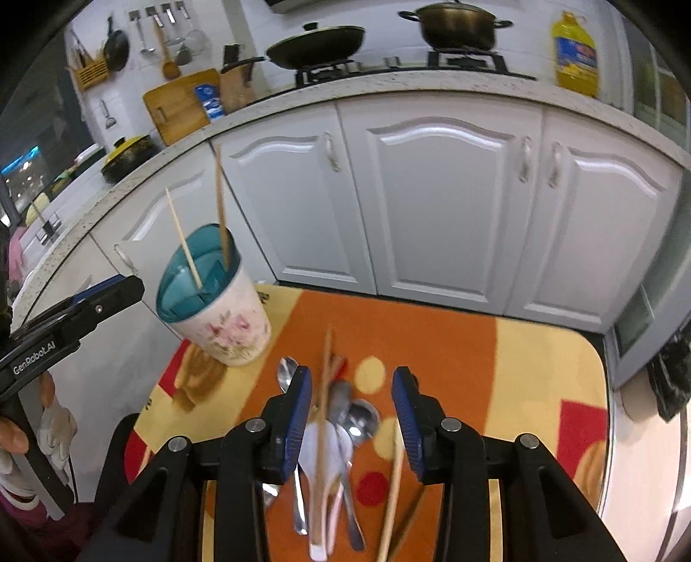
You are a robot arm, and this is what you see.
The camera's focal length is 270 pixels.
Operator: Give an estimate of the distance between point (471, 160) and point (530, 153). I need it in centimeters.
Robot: roughly 13.5 cm
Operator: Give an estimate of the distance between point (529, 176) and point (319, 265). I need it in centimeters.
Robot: roughly 73.7 cm
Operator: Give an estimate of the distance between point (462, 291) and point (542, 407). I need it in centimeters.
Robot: roughly 62.0 cm
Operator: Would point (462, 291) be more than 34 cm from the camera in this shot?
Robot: yes
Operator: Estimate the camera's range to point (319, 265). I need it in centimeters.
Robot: roughly 95.4 cm
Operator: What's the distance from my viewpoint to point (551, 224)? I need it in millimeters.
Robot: roughly 474 mm
